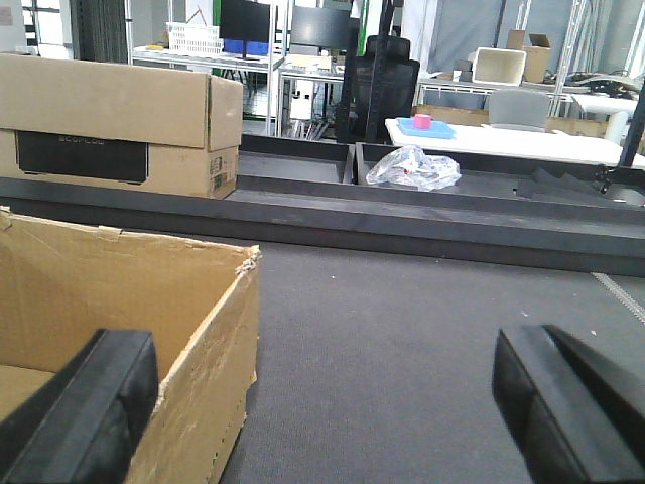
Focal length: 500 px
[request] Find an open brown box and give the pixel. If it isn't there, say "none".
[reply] <122, 292>
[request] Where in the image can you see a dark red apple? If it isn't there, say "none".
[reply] none
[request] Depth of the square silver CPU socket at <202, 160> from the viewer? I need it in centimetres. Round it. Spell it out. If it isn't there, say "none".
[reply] none
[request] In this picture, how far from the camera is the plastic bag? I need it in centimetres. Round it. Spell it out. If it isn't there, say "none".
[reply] one hundred sixty-five centimetres
